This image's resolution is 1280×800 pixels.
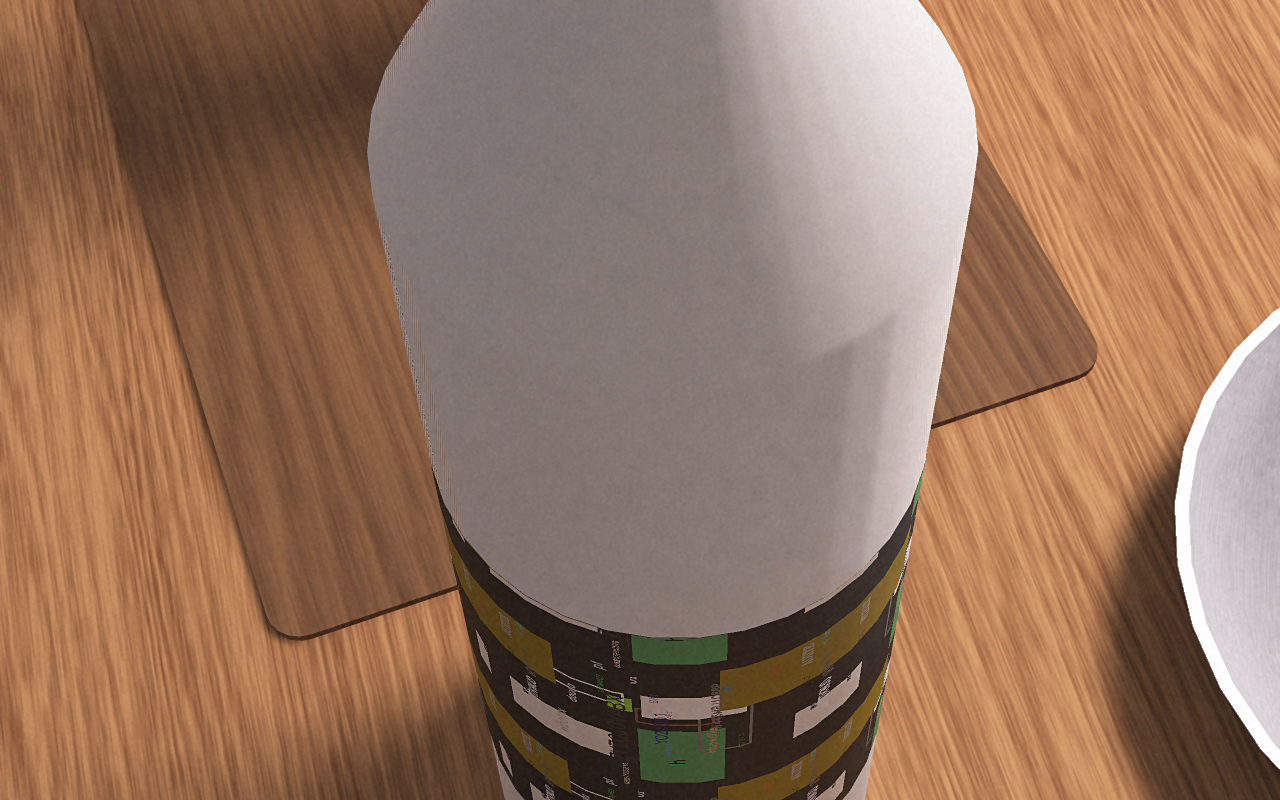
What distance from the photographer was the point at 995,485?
53.7cm

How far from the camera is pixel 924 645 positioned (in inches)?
20.24

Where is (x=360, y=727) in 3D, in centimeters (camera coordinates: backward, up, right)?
(-50.7, -7.9, -6.7)

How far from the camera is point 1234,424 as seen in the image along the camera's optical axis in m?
0.51

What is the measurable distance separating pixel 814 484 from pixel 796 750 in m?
0.10

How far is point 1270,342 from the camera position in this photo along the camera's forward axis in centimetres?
51.7

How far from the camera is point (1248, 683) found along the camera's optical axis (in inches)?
18.84

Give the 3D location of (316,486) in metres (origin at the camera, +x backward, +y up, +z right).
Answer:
(-0.539, -0.022, -0.083)

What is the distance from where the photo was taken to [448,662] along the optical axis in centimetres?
51.5

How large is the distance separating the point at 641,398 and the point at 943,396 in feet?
0.91

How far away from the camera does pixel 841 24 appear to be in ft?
0.88

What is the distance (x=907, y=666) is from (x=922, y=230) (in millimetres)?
243

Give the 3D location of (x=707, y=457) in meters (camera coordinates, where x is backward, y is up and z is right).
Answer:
(-0.297, -0.008, 0.010)

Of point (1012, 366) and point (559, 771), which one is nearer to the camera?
point (559, 771)

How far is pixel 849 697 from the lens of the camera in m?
0.40

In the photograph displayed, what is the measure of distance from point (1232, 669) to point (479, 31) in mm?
278

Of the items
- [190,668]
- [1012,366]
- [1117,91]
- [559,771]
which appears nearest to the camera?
[559,771]

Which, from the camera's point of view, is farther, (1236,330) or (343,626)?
(1236,330)

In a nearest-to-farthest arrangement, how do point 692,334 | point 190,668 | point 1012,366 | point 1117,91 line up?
1. point 692,334
2. point 190,668
3. point 1012,366
4. point 1117,91

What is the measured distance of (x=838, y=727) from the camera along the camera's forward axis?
1.338 ft

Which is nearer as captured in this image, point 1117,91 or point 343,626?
point 343,626

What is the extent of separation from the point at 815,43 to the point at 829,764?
198 mm

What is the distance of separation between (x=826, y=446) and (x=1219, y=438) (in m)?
0.23
